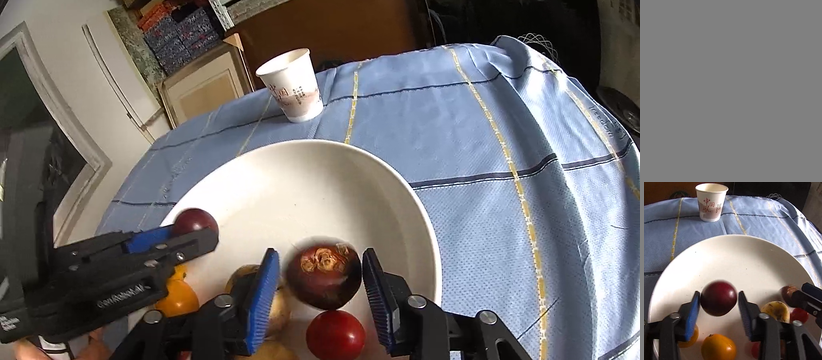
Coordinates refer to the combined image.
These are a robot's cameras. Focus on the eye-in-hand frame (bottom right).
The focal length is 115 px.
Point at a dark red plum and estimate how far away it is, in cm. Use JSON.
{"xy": [718, 301], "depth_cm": 10.2}
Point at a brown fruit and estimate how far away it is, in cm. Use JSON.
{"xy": [786, 291], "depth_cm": 14.5}
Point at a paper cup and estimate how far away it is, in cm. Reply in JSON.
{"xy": [711, 202], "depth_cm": 22.0}
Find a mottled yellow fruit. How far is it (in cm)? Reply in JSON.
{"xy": [776, 310], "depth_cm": 11.6}
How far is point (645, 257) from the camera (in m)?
0.192
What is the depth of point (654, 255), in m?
0.196
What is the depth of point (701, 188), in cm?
22.4
